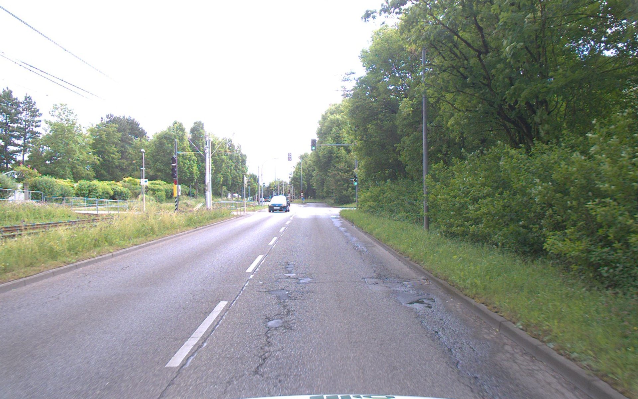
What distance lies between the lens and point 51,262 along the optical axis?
36.2 feet

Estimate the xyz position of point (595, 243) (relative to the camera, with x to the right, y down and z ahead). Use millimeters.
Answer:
(4178, 687, 8274)

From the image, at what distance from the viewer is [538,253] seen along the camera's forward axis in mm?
10818

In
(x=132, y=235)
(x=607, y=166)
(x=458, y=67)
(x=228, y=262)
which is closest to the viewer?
(x=607, y=166)

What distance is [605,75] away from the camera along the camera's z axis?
502 inches

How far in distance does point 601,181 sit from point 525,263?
205cm

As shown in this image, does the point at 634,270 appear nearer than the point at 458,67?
Yes

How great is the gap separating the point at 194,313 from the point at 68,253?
20.6 feet

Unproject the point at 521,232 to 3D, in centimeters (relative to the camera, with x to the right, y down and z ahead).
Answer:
(377, 66, 1029)

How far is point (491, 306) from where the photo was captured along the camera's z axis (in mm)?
7051

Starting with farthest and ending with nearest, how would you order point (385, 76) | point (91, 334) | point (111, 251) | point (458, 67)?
point (385, 76)
point (458, 67)
point (111, 251)
point (91, 334)

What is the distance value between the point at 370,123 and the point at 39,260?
21.5 meters

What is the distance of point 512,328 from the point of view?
6138 mm

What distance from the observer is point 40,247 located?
436 inches

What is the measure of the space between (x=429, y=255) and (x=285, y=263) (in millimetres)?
3293

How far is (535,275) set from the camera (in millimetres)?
7774

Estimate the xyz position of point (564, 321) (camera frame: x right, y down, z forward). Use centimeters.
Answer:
(251, 124, 560)

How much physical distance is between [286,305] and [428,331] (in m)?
2.20

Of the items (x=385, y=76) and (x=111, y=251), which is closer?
(x=111, y=251)

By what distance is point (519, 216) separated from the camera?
440 inches

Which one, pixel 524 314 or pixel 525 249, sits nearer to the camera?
pixel 524 314

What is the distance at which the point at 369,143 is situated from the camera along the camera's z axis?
31.0m

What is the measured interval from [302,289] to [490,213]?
4274 millimetres
